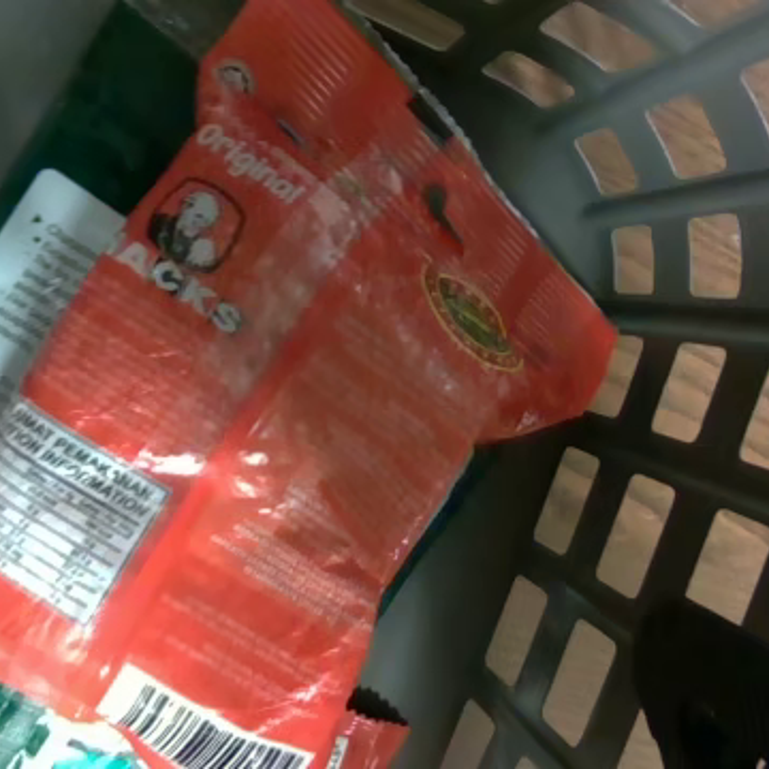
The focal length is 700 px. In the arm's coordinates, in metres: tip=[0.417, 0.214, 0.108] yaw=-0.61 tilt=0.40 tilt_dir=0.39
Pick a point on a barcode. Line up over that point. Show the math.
Barcode: pixel (167, 714)
Going straight down, the gripper lands at: (239, 520)
Error right in the picture: about -0.015 m
Error up in the picture: about -0.040 m
Picture right, in the arm's axes = (cos(yaw), sin(yaw)) = (cos(-0.61), sin(-0.61)) = (0.820, -0.573)
Picture up, in the arm's axes = (-sin(yaw), cos(yaw)) = (0.573, 0.820)
Move = error right * picture right + error up * picture up = -0.015 * (0.820, -0.573) + (-0.040) * (0.573, 0.820) = (-0.035, -0.024) m
New position = tip + move = (0.417, 0.214) + (-0.035, -0.024) = (0.382, 0.190) m
Length of the move = sqrt((-0.035)^2 + (-0.024)^2) = 0.042 m
Lined up before the move (within 0.02 m)? 0.042 >= 0.02, so no
